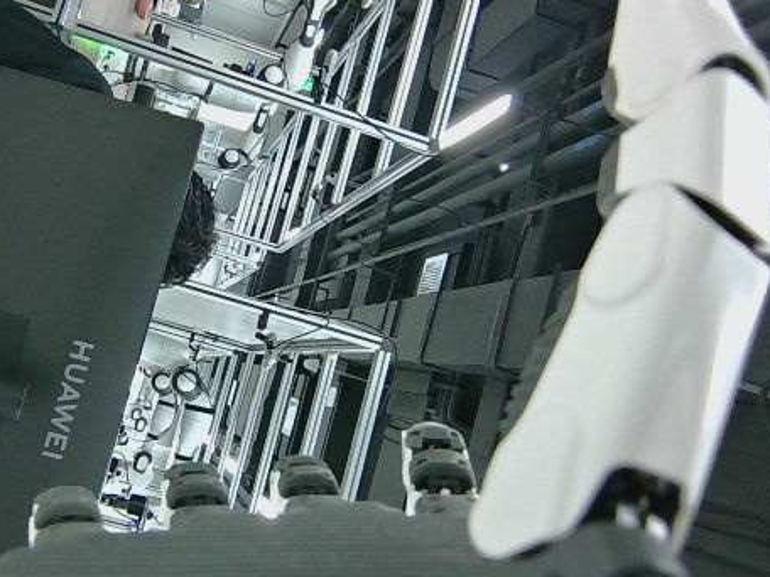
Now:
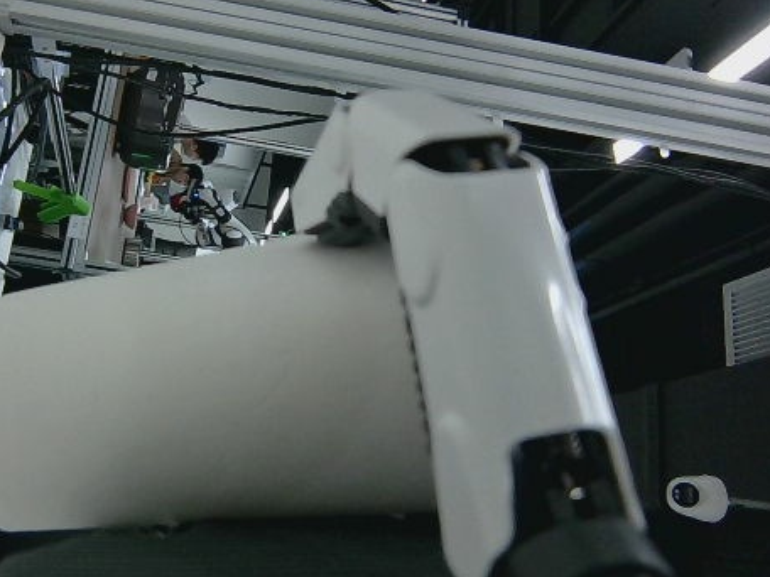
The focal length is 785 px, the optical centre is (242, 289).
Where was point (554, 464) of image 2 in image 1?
on the gripper
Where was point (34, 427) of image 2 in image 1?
out of view
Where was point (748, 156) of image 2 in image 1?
out of view
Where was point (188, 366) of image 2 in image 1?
out of view
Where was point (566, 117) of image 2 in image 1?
out of view
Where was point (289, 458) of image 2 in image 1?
out of view
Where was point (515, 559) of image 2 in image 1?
on the gripper
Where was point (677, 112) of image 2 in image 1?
out of view
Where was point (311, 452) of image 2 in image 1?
out of view
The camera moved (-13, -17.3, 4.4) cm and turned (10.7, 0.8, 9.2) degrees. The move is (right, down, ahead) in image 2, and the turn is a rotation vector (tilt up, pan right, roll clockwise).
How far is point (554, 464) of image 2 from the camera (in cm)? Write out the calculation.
Same point in image 1: it moves with the camera, so can't triangulate
Depth by eye ≈ 8.2 cm
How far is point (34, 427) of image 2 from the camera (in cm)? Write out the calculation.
Same point in image 1: out of view, so can't triangulate
Depth by eye ≈ 12.6 cm
